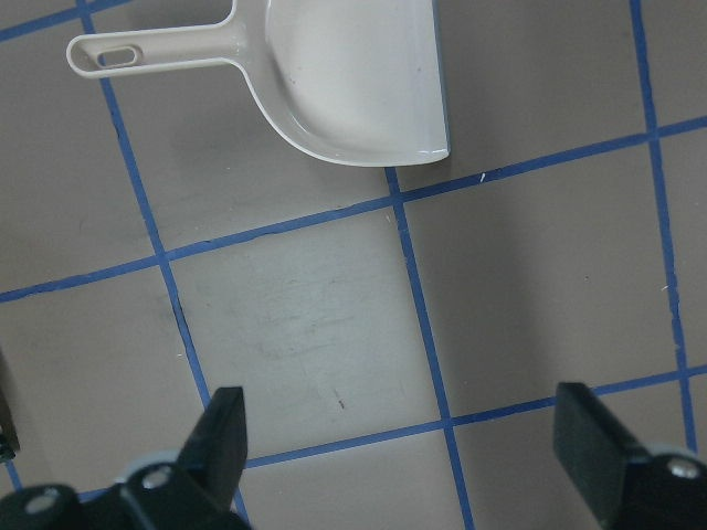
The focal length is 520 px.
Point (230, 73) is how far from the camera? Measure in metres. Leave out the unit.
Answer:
0.476
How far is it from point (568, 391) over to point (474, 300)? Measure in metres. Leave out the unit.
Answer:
0.377
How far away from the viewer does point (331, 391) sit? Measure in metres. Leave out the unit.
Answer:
0.531
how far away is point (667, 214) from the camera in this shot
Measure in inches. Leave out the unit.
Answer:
19.0
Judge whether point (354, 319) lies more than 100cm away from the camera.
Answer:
No.
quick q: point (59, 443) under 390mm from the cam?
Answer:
No.
